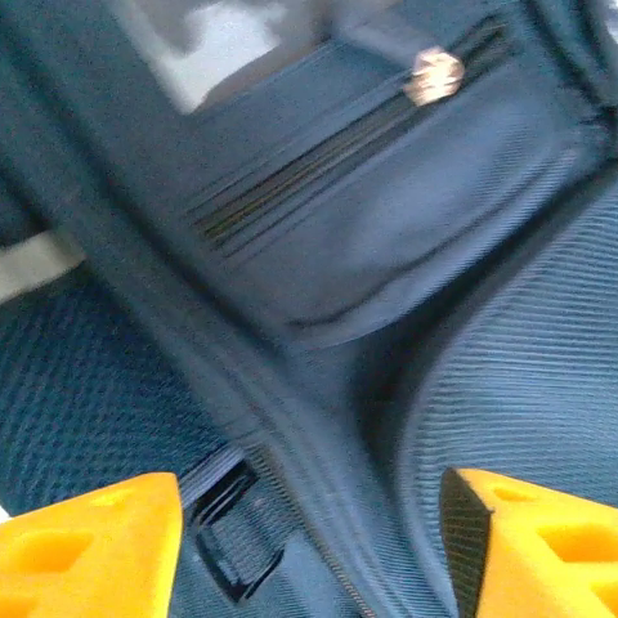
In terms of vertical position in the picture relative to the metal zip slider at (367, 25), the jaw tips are further down.
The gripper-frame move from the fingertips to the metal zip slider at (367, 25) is 0.016 m right, 0.083 m up and 0.095 m forward.
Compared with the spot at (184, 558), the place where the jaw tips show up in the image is higher.
